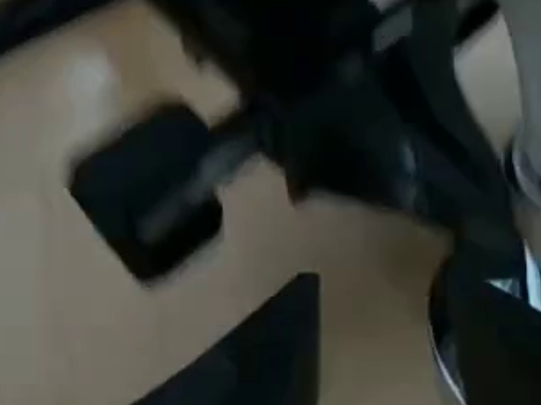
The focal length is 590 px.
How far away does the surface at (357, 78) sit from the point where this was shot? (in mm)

187 millimetres

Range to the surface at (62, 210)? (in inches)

12.7 inches

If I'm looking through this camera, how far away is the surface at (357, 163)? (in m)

0.186 metres

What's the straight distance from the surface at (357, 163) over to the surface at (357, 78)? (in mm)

27 millimetres

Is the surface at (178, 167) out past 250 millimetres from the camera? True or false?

false

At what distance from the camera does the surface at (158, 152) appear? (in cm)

17.1 centimetres

